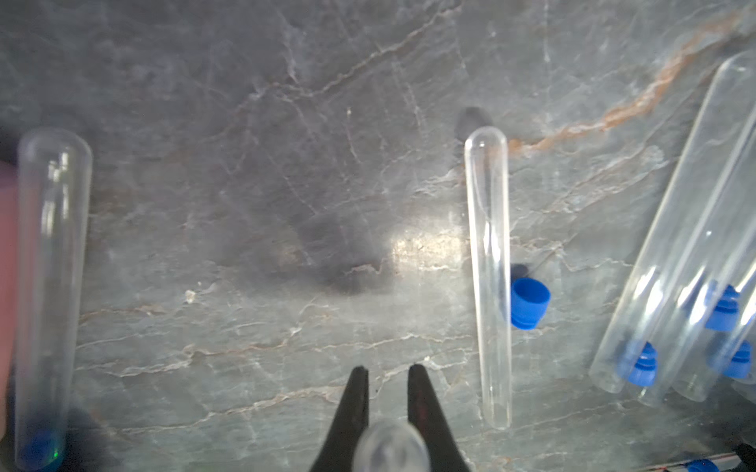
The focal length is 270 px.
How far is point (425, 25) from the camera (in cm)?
7.8
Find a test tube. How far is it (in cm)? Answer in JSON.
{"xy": [486, 176], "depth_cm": 9.7}
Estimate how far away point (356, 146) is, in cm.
9.0
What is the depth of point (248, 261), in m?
0.102
